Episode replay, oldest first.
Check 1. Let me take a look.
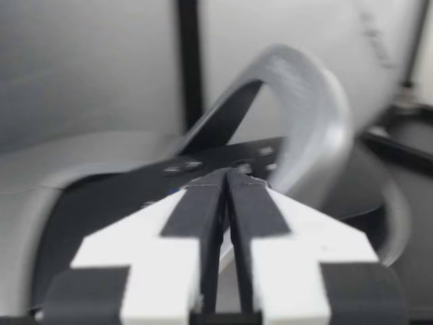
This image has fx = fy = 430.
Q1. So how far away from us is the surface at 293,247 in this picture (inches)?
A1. 2.6 inches

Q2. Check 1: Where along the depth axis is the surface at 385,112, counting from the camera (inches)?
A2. 32.5 inches

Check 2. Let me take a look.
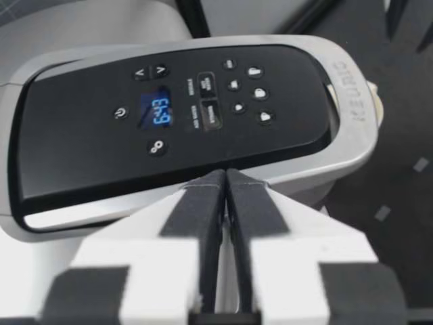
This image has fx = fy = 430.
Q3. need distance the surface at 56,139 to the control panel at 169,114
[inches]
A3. 2.5 inches

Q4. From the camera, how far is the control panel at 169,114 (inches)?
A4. 9.1 inches

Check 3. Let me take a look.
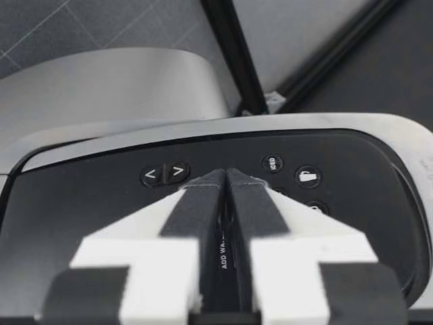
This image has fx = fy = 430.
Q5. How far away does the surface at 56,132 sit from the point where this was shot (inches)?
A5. 8.2 inches

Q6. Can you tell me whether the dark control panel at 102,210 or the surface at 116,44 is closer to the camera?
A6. the dark control panel at 102,210

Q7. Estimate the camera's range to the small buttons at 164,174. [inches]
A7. 7.1 inches

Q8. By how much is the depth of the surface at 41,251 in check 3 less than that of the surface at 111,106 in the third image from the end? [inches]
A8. 7.3 inches

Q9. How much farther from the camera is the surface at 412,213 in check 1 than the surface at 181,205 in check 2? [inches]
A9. 21.4 inches

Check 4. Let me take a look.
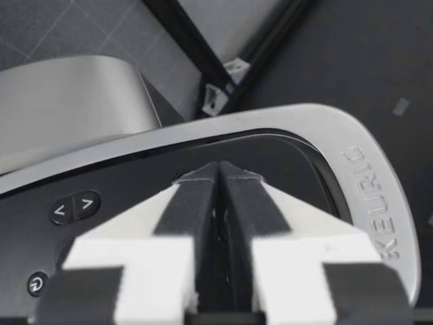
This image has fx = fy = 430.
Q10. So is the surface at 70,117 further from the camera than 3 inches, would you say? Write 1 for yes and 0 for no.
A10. 1

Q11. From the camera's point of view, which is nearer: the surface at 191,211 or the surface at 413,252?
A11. the surface at 191,211

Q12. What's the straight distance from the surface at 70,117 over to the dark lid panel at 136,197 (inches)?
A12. 2.3 inches

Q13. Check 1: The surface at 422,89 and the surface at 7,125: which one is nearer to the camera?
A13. the surface at 7,125

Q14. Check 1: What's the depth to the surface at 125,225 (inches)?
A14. 3.0 inches

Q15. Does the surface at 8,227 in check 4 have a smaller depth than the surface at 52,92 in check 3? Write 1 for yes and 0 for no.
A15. 1

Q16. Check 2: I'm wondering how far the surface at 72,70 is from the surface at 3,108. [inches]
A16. 1.8 inches

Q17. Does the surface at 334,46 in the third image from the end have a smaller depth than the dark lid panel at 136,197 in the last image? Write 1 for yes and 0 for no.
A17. 0

